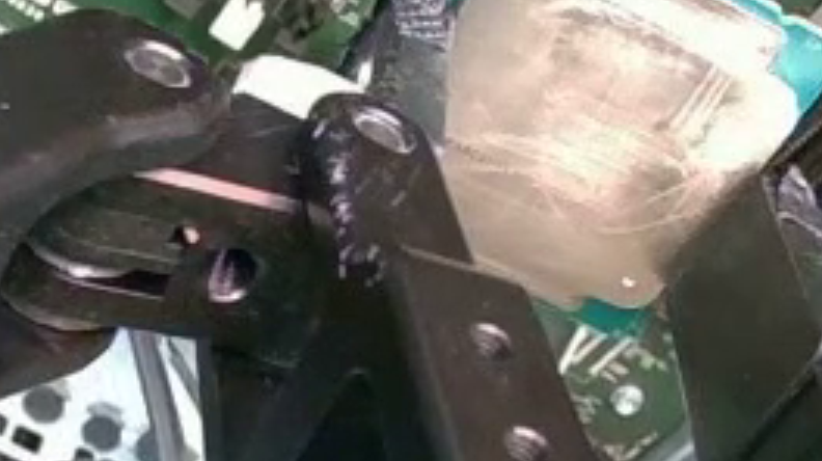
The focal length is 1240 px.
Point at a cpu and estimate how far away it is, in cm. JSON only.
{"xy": [624, 85], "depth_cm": 14.1}
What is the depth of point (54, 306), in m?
0.10
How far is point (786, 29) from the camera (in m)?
0.14
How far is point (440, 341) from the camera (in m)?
0.09
